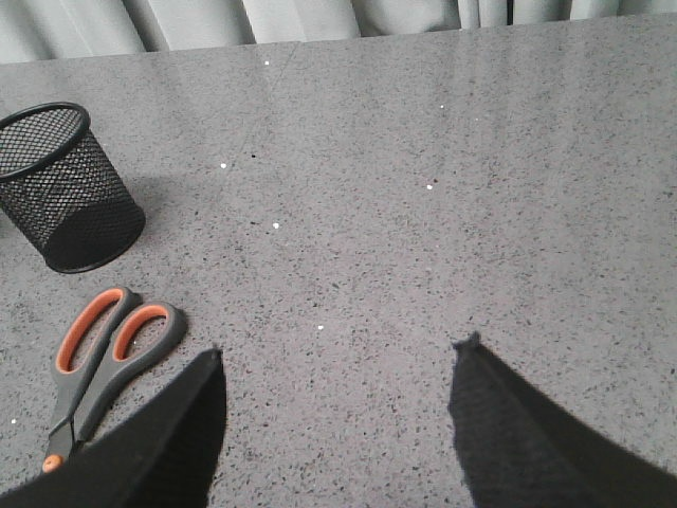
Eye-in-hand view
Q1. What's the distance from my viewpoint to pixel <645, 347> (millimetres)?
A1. 275 mm

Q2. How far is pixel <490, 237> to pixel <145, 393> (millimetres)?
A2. 239 mm

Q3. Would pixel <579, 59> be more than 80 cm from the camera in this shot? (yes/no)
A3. no

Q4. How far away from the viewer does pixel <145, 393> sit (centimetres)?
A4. 31.2 cm

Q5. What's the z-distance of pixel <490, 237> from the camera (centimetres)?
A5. 34.8 cm

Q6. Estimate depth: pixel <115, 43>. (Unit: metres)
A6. 0.674 m

